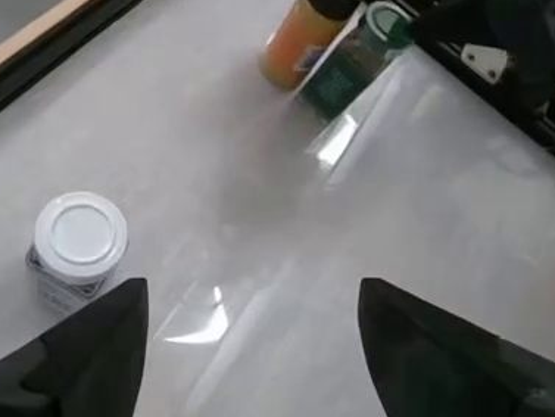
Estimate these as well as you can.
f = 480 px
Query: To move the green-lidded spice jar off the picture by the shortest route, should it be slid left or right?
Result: right
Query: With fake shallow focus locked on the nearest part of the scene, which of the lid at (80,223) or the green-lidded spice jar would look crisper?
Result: the lid
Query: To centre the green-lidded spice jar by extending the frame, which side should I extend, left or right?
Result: right
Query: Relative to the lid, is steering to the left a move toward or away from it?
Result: toward
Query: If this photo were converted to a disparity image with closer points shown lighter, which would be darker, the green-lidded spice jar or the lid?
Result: the green-lidded spice jar
